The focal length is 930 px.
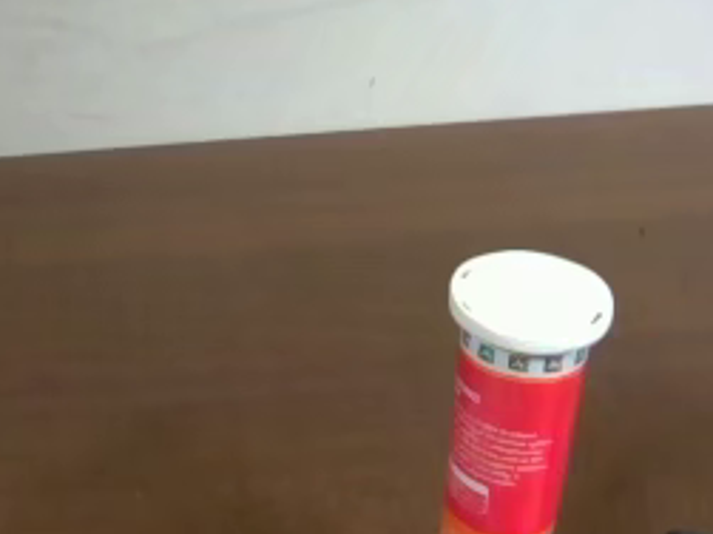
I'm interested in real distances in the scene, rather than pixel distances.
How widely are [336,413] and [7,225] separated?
0.25 metres

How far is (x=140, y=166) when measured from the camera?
0.58 m

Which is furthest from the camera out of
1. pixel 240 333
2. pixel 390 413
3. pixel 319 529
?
pixel 240 333

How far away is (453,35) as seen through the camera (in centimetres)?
62.0

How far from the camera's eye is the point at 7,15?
1.799 feet

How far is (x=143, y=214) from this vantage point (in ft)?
1.74

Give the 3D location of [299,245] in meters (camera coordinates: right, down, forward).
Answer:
(-0.032, -0.012, 0.501)

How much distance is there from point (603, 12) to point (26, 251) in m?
0.40

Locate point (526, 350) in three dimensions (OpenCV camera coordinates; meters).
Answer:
(0.034, 0.017, 0.200)

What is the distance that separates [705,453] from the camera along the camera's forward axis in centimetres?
37.2

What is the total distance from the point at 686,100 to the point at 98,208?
41.3 centimetres

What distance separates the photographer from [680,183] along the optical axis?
574 mm

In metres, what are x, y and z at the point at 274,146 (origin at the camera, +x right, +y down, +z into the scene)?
(-0.056, -0.080, 0.612)

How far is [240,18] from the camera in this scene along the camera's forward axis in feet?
1.91

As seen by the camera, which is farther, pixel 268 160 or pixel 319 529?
pixel 268 160

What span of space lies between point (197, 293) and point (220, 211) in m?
0.09

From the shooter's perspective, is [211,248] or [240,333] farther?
[211,248]

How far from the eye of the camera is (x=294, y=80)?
0.61m

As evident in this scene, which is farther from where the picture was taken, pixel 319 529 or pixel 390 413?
pixel 390 413

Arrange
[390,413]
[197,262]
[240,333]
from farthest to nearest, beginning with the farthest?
[197,262] > [240,333] > [390,413]

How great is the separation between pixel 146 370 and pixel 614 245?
0.26 meters

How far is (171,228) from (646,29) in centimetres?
34.9

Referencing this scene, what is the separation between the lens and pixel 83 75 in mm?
578
